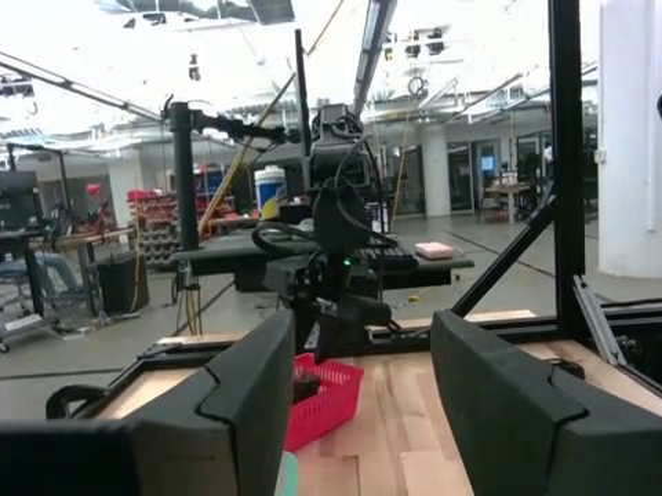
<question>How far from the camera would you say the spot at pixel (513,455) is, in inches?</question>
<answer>Close to 2.7 in.</answer>
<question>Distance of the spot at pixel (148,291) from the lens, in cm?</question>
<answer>I'd estimate 373.1 cm.</answer>
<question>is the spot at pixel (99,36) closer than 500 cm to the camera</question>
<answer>Yes.</answer>
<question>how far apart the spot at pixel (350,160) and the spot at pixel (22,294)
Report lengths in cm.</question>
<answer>The distance is about 376.5 cm.</answer>
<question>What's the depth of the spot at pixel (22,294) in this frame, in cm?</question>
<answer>337.3 cm, roughly.</answer>
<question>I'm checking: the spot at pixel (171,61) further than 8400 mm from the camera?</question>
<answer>No.</answer>
